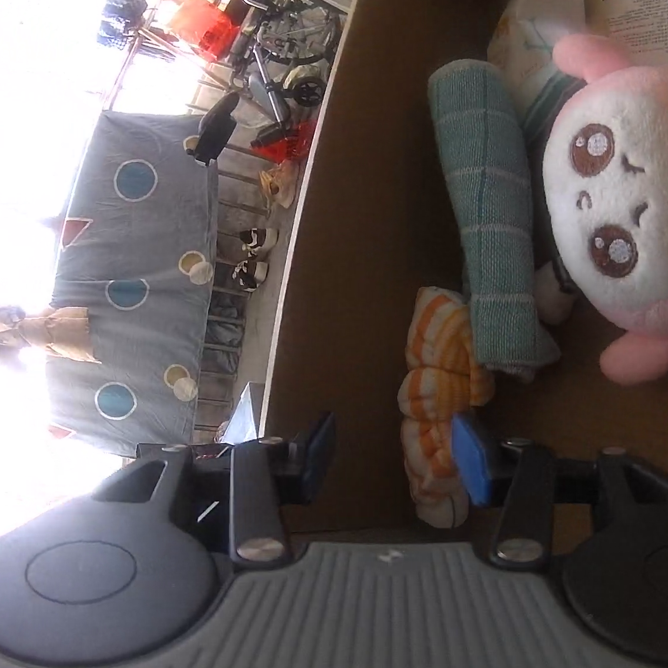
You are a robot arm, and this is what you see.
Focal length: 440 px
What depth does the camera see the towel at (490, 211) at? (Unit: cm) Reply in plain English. From where the picture was taken, the towel at (490, 211) is about 20.4 centimeters away.
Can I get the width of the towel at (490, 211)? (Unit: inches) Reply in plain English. The width of the towel at (490, 211) is 1.5 inches.
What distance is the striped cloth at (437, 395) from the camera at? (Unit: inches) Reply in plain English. From the viewpoint of this photo, the striped cloth at (437, 395) is 8.6 inches away.
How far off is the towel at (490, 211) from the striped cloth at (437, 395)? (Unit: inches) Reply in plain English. The distance separating the striped cloth at (437, 395) and the towel at (490, 211) is roughly 3.7 inches.
